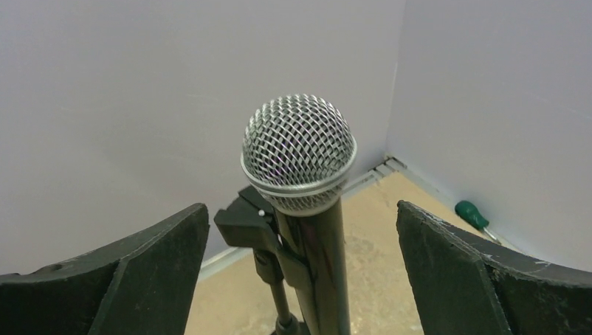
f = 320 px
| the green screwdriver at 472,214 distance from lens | 55.5 cm |
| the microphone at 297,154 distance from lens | 12.9 cm |
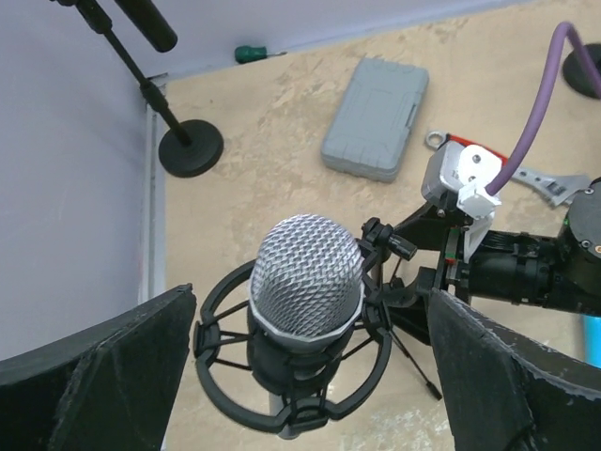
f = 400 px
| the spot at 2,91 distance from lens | 48.0 cm |
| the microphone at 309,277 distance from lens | 15.3 cm |
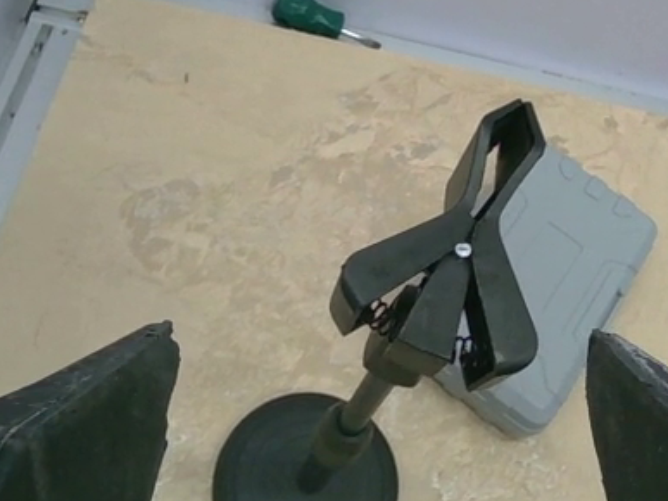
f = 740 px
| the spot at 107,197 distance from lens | 52.6 cm |
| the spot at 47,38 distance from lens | 59.9 cm |
